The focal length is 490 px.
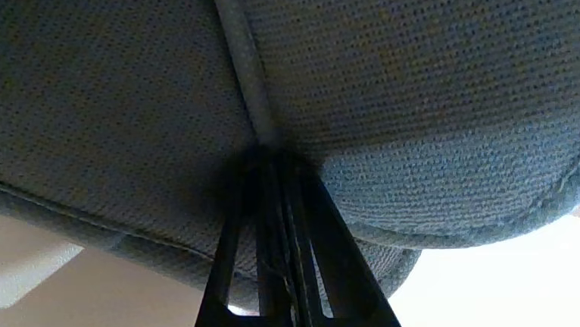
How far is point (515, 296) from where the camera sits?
25.7 centimetres

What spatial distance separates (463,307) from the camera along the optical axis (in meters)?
0.241

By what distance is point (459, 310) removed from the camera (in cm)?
23.9

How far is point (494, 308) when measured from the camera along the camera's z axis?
251 mm

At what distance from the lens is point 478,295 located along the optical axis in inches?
9.61

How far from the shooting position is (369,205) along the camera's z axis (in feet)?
0.444

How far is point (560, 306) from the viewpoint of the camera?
0.274 m

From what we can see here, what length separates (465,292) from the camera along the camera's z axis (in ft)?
0.788

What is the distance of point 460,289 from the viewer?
0.238 meters
